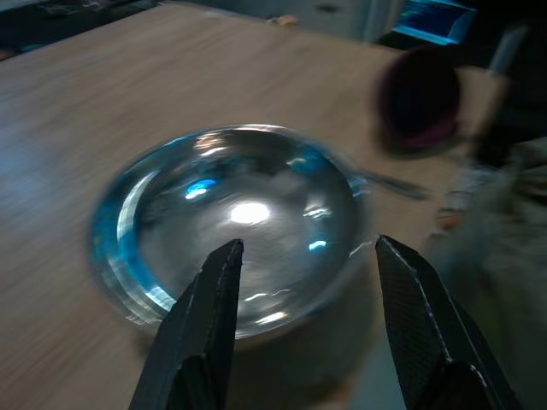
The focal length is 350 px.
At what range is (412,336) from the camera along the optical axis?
0.08 meters

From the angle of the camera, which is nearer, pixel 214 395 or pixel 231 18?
pixel 214 395

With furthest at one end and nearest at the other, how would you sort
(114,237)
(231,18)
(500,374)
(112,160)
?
(231,18), (112,160), (114,237), (500,374)

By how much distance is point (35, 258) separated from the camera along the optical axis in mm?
269

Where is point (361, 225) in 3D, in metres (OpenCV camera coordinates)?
(0.053, 0.015, 0.221)

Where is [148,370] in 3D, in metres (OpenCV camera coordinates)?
(-0.024, 0.031, 0.064)

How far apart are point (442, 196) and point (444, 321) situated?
28.0 centimetres

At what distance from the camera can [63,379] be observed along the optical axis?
8.06 inches

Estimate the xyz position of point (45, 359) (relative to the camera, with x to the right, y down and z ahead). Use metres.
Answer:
(-0.145, 0.098, 0.213)

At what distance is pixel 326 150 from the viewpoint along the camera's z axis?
26.0cm

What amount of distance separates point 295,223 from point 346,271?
6.6 cm

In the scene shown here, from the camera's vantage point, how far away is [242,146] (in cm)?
26.7

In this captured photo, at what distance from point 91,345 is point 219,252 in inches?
6.97

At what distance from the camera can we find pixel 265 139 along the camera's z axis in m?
0.27

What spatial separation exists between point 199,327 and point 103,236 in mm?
170

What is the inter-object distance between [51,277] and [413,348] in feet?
0.88

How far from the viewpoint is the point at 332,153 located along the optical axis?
0.26 metres

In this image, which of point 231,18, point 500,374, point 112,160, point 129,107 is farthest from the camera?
point 231,18

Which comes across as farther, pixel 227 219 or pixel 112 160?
pixel 112 160

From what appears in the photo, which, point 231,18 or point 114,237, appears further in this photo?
point 231,18

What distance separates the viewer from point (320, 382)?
0.21 metres

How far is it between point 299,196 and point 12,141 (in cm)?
34.2

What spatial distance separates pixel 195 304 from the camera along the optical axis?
0.08 meters
